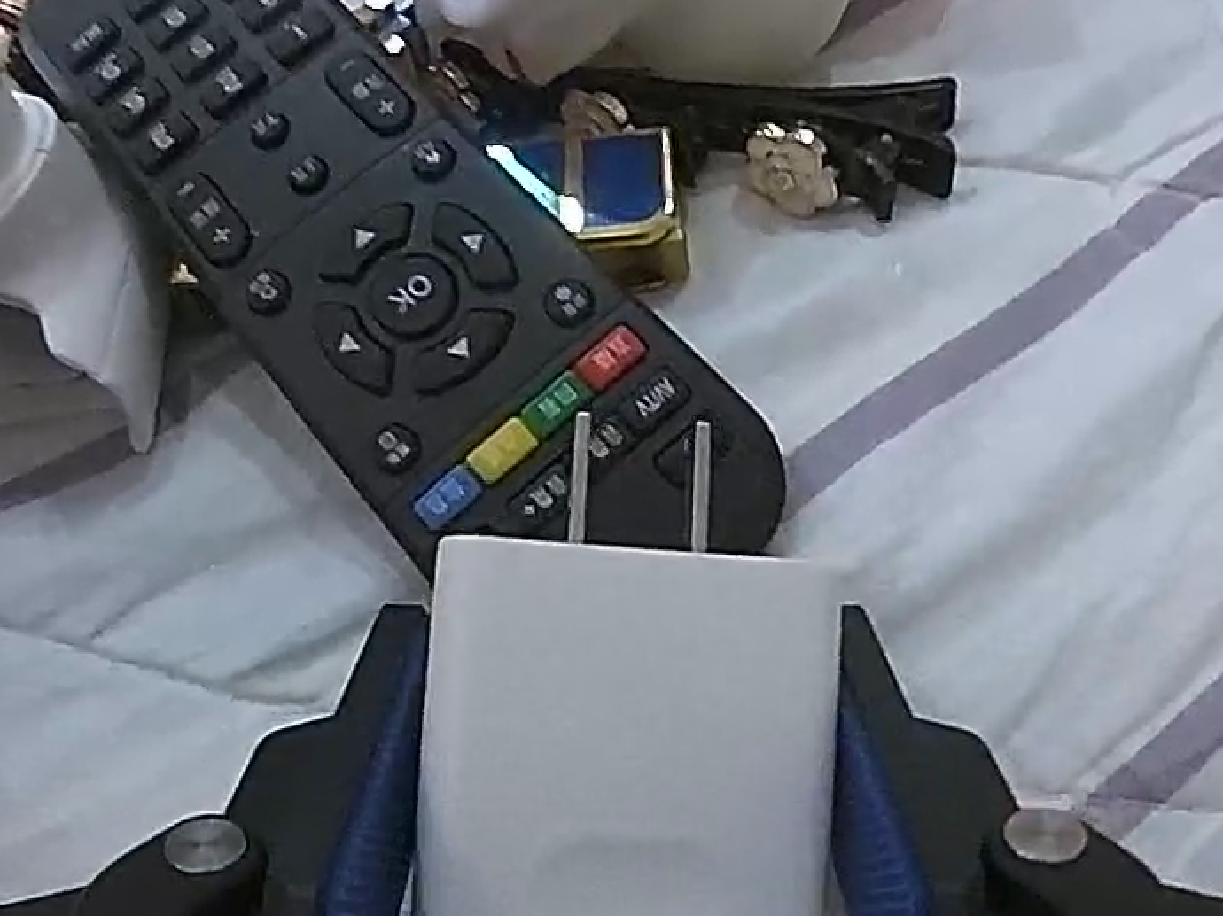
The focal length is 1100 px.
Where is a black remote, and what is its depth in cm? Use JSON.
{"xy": [433, 325], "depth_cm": 13.9}
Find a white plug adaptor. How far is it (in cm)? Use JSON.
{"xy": [630, 716], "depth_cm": 9.6}
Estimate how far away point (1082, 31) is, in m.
0.183
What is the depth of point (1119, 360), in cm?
14.5
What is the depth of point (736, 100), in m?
0.168
